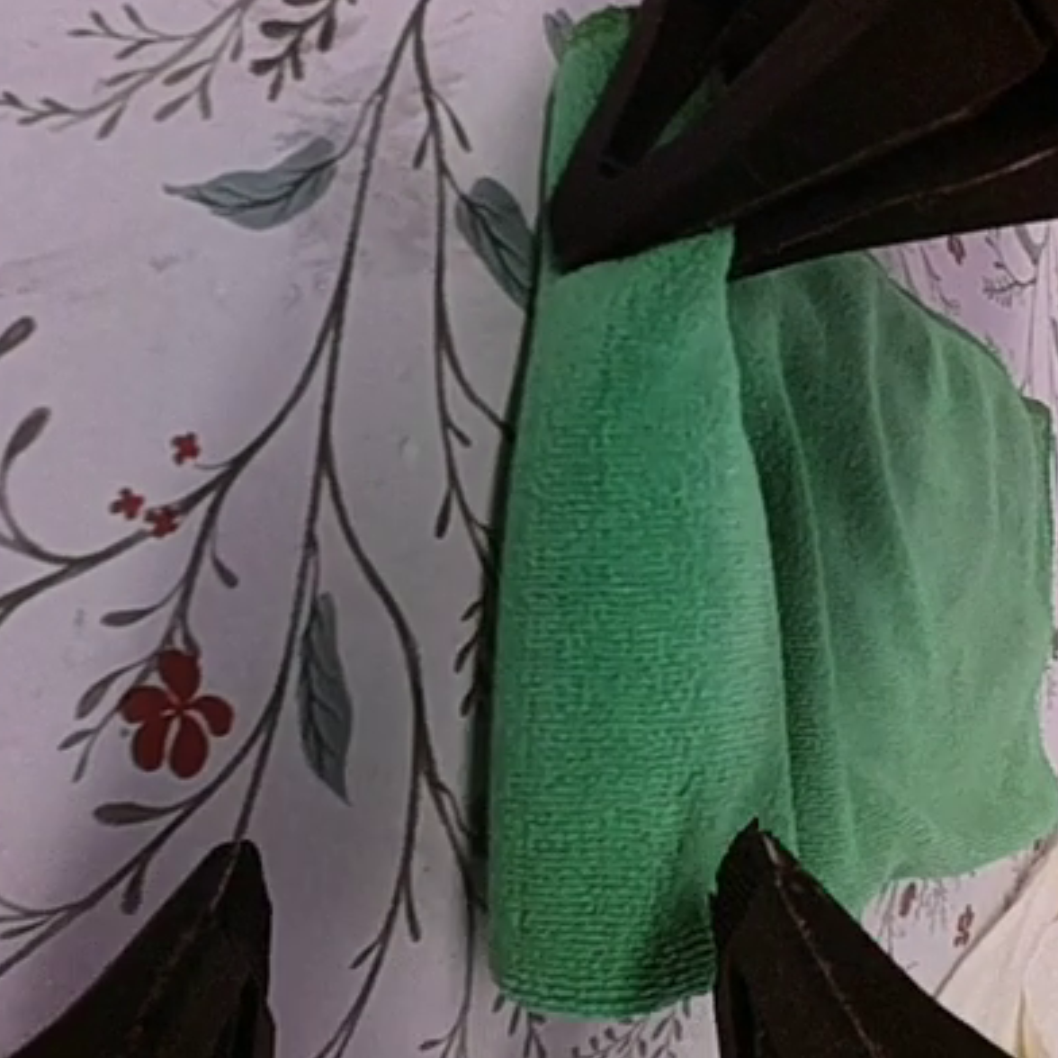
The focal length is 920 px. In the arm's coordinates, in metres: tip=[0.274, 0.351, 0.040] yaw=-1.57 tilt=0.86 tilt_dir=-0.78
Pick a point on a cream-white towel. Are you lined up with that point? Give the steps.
Cream-white towel: at (1021, 986)
Spot straight below the gripper: (340, 815)
Error right in the image ≈ 0.303 m
Error up in the image ≈ -0.161 m
Image right, in the arm's axes = (cos(yaw), sin(yaw)) = (cos(-1.57), sin(-1.57)) = (0.001, -1.000)
Image up, in the arm's axes = (-sin(yaw), cos(yaw)) = (1.000, 0.001)
Move = error right × image right + error up × image up = 0.303 × (0.001, -1.000) + (-0.161) × (1.000, 0.001) = (-0.161, -0.303) m
New position = tip + move = (0.274, 0.351) + (-0.161, -0.303) = (0.113, 0.048) m
Length of the move = √((-0.161)² + (-0.303)²) = 0.343 m
Lined up (within 0.02 m)? 0.343 ≥ 0.02, so no
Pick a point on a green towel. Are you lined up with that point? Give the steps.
Green towel: at (713, 689)
Spot straight below the gripper: (340, 815)
Error right in the image ≈ 0.034 m
Error up in the image ≈ 0.019 m
Image right, in the arm's axes = (cos(yaw), sin(yaw)) = (cos(-1.57), sin(-1.57)) = (0.001, -1.000)
Image up, in the arm's axes = (-sin(yaw), cos(yaw)) = (1.000, 0.001)
Move = error right × image right + error up × image up = 0.034 × (0.001, -1.000) + 0.019 × (1.000, 0.001) = (0.019, -0.034) m
New position = tip + move = (0.274, 0.351) + (0.019, -0.034) = (0.293, 0.317) m
Length of the move = √(0.019² + (-0.034)²) = 0.039 m
Lined up (within 0.02 m)? 0.039 ≥ 0.02, so no
